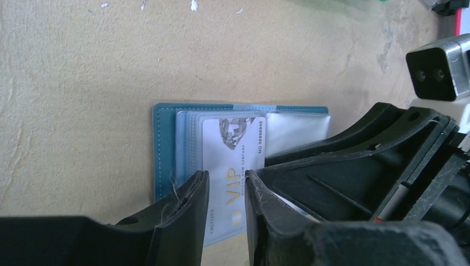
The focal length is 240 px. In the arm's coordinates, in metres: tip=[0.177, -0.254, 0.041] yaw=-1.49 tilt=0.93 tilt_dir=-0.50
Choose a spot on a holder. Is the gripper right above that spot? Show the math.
Holder: at (164, 149)
Going straight down, the gripper lands at: (212, 170)
Error right in the image ≈ -0.029 m
Error up in the image ≈ 0.014 m
Image right, in the arm's axes = (cos(yaw), sin(yaw)) = (cos(-1.49), sin(-1.49)) = (0.081, -0.997)
Image up, in the arm's axes = (-sin(yaw), cos(yaw)) = (0.997, 0.081)
Move = error right · image right + error up · image up = -0.029 · (0.081, -0.997) + 0.014 · (0.997, 0.081) = (0.012, 0.030) m
Goal = tip + move = (0.177, -0.254) + (0.012, 0.030) = (0.189, -0.224) m
Length of the move = √(0.012² + 0.030²) = 0.032 m
Lined up (within 0.02 m)? 0.032 ≥ 0.02, so no
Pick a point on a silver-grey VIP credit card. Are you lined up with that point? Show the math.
Silver-grey VIP credit card: at (233, 147)
Going straight down, the gripper lands at: (212, 170)
Error right in the image ≈ 0.015 m
Error up in the image ≈ 0.015 m
Image right, in the arm's axes = (cos(yaw), sin(yaw)) = (cos(-1.49), sin(-1.49)) = (0.081, -0.997)
Image up, in the arm's axes = (-sin(yaw), cos(yaw)) = (0.997, 0.081)
Move = error right · image right + error up · image up = 0.015 · (0.081, -0.997) + 0.015 · (0.997, 0.081) = (0.016, -0.014) m
Goal = tip + move = (0.177, -0.254) + (0.016, -0.014) = (0.193, -0.268) m
Length of the move = √(0.016² + (-0.014)²) = 0.021 m
Lined up (within 0.02 m)? 0.021 ≥ 0.02, so no
